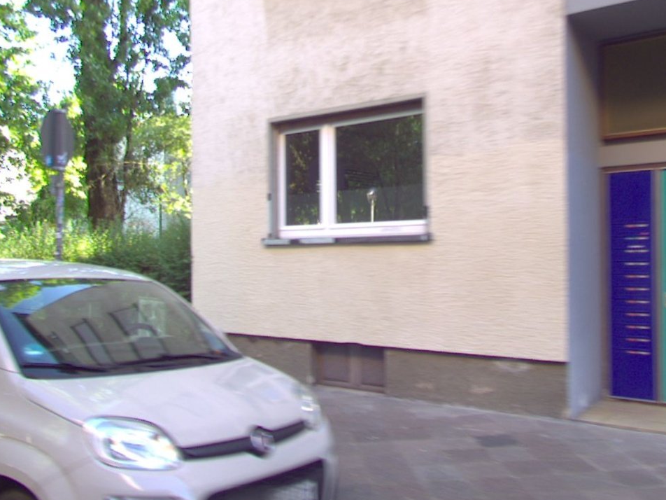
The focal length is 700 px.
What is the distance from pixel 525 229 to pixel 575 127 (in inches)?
35.8

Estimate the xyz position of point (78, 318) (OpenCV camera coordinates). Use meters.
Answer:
(-1.61, 0.42, 4.42)

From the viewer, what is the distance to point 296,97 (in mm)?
7425

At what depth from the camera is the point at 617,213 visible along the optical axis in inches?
246

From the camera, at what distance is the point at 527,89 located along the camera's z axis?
583cm

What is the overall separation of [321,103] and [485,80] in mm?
1849

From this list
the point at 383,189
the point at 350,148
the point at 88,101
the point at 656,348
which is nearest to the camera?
the point at 656,348

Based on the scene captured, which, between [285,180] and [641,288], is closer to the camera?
[641,288]

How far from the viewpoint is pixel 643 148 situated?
20.0 ft

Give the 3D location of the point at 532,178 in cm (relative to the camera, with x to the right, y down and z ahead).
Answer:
(166, -57, 580)

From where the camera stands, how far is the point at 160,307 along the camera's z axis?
390 cm

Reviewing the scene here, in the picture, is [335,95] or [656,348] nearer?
[656,348]

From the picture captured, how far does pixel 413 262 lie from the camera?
6.53 m

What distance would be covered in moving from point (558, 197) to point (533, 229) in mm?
328

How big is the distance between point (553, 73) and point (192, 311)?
11.5 feet

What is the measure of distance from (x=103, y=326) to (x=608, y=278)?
14.3 ft

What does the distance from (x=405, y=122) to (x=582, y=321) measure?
18.1 ft

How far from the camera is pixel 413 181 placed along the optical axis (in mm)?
11573

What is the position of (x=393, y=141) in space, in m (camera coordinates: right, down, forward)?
(0.99, -1.72, 11.35)

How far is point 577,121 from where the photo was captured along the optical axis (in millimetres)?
5794

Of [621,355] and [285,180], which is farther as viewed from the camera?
[285,180]

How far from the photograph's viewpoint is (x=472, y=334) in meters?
6.18

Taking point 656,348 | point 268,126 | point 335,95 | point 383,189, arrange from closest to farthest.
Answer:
1. point 656,348
2. point 335,95
3. point 268,126
4. point 383,189
